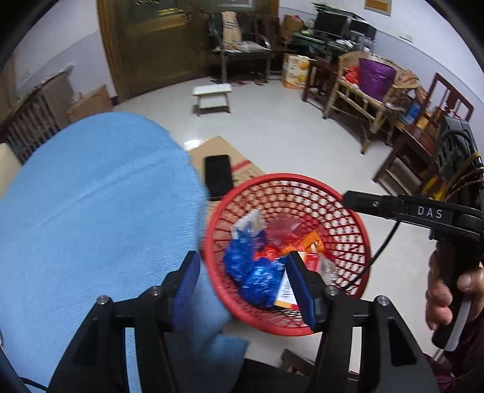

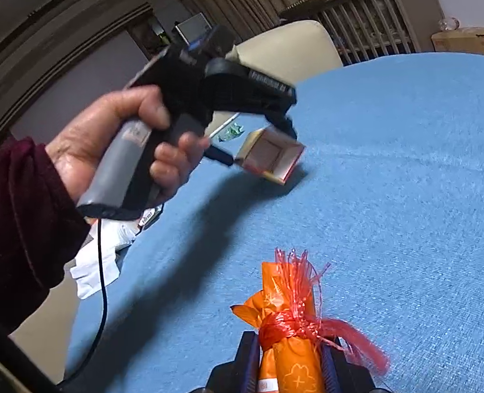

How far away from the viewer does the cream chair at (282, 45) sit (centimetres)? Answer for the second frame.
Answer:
Around 82.3 cm.
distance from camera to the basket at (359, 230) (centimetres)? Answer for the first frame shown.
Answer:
Around 24.2 cm.
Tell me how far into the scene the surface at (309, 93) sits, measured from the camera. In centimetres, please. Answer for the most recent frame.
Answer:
Around 57.7 cm.
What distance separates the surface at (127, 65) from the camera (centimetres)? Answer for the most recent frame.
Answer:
Around 400.9 cm.
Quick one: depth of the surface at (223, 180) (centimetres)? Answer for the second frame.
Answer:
Around 42.5 cm.
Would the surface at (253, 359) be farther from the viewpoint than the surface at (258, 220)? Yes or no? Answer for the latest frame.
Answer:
No.
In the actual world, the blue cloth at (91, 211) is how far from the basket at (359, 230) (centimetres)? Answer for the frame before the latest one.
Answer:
Around 39.8 cm.
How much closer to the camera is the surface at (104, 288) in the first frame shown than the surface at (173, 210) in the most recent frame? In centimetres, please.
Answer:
30.1 cm.
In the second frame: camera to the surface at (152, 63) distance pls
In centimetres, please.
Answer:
Around 18.7 cm.
